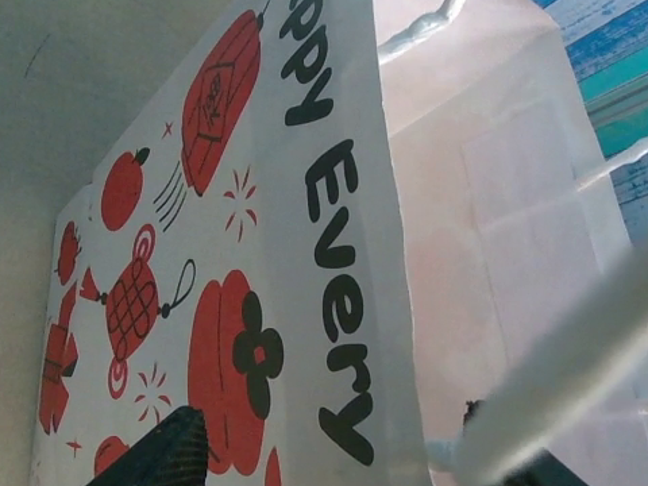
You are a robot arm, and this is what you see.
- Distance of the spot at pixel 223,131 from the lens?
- It's roughly 0.175 metres from the lens.
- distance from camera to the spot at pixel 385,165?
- About 0.119 metres from the camera.
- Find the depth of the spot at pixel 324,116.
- Somewhere near 0.136 metres.
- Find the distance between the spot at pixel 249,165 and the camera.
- Its depth is about 0.159 metres.
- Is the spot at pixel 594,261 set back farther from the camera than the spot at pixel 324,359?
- yes
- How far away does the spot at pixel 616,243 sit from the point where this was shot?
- It's about 0.182 metres away.
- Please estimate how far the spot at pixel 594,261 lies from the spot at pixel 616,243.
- The distance is about 0.009 metres.
